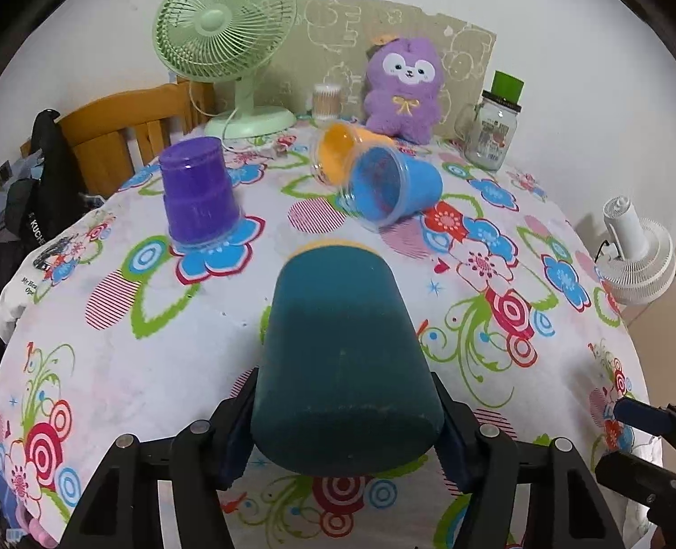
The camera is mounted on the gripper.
(1) Between the plush toy and point (139,282), which is at greater depth?
Solution: The plush toy is further away.
(2) If you measured from the camera, would point (474,139) or the orange cup be closer?
Solution: Pretty sure it's the orange cup.
(3) Where in the image can you see a teal cup?
Solution: (344,361)
(4) Find a blue cup and give the pixel.
Solution: (391,186)
